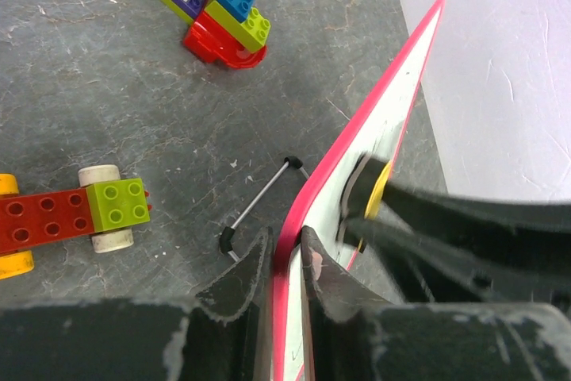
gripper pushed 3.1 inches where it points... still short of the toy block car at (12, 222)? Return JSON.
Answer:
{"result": false}
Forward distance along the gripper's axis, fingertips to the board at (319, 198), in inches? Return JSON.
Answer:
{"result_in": 0.4}
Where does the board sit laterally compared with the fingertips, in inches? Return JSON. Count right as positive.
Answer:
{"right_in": 0.6}
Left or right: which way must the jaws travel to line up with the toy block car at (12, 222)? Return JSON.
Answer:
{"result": "left"}
